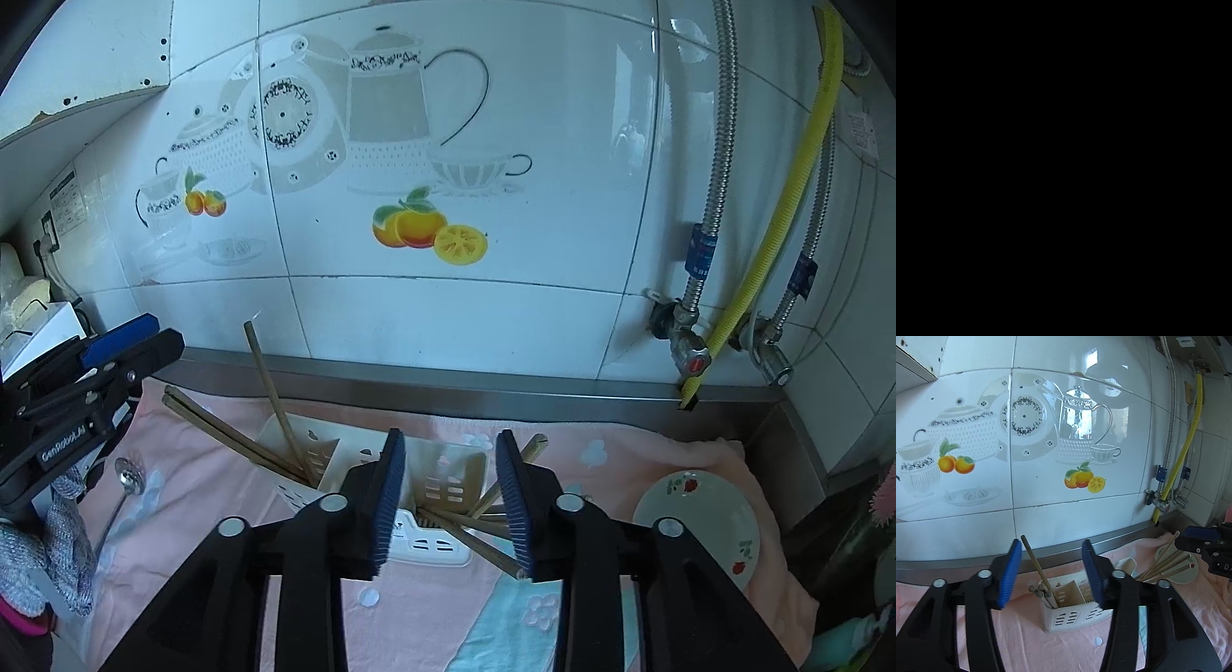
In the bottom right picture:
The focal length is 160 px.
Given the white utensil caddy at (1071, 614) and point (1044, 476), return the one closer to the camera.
The white utensil caddy at (1071, 614)

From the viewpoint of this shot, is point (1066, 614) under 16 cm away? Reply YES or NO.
NO

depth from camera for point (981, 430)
20.2 cm

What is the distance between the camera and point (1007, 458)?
24.0 cm

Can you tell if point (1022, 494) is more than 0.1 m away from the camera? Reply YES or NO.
YES

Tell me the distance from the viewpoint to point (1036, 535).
33.2 cm

